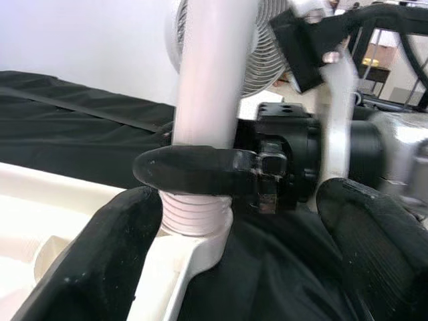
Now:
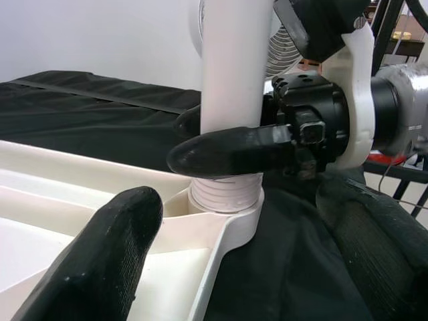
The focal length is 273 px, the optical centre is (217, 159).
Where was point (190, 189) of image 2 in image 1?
hidden
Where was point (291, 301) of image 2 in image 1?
out of view
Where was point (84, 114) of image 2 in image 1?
[40, 124]
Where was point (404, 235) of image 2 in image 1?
on the gripper
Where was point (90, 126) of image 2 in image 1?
[45, 138]
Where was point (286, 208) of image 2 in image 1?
[251, 242]
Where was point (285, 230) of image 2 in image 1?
[248, 268]
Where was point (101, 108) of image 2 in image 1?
[60, 118]
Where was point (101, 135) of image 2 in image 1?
[57, 149]
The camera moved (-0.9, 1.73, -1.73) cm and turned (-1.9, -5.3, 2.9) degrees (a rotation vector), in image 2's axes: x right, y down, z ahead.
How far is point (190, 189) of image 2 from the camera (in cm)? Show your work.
In image 1: hidden, so can't triangulate
Estimated depth ≈ 20.8 cm
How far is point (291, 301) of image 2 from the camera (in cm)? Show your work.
In image 1: out of view, so can't triangulate
Estimated depth ≈ 18.4 cm
